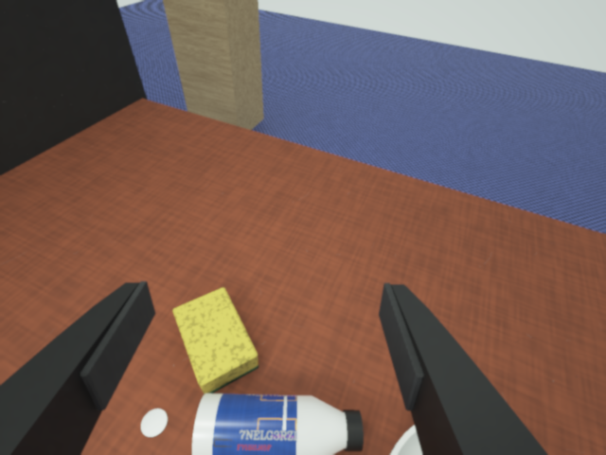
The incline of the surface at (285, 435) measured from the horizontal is 23 degrees.
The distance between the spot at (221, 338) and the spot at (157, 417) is 3 inches.
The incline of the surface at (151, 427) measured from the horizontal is 0 degrees.
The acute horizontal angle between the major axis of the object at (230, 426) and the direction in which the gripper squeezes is 1 degree.
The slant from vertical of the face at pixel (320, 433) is 59 degrees.
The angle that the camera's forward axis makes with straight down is 43 degrees.
